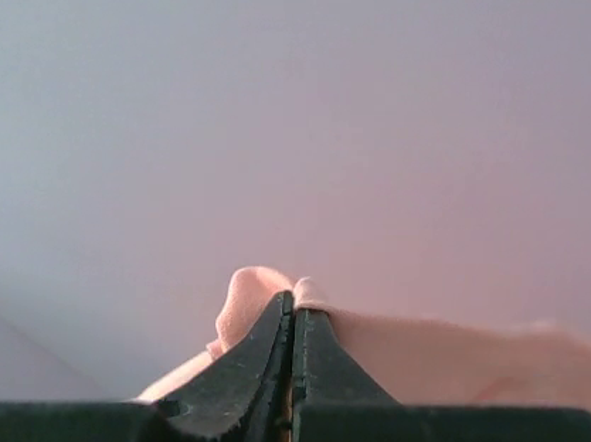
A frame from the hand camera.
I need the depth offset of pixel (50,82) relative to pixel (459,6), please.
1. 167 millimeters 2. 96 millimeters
1. 167 millimeters
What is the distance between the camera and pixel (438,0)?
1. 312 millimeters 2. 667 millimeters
1. 312 millimeters
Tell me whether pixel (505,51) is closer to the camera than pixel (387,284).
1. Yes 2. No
1. Yes
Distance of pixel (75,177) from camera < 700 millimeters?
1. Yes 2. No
1. Yes
